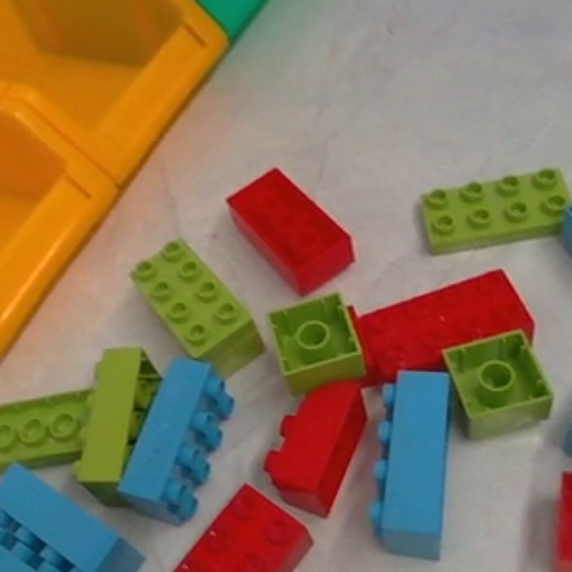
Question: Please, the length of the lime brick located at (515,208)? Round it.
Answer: 6 centimetres

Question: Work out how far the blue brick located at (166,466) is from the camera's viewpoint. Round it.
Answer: 30 centimetres

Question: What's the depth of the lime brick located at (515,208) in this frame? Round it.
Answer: 34 centimetres

